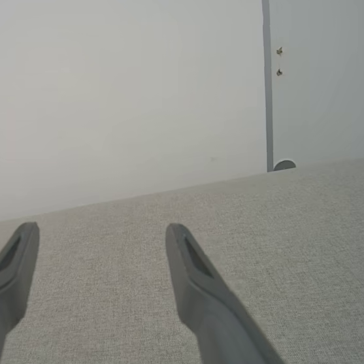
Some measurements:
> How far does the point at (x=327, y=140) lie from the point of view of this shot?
around 72.4 cm
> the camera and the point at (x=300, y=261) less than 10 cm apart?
nope
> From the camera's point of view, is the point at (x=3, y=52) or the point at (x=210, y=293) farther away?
the point at (x=3, y=52)
